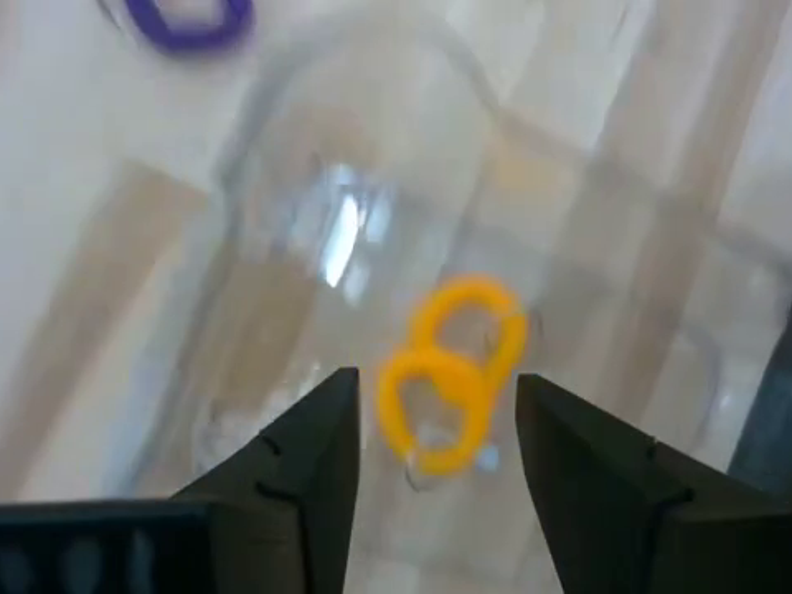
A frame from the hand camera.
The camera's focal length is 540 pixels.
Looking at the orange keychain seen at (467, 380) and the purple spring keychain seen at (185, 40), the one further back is the orange keychain.
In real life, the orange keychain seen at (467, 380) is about 8.8 centimeters long.
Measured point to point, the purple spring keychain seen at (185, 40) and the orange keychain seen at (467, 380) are 18.1 centimeters apart.
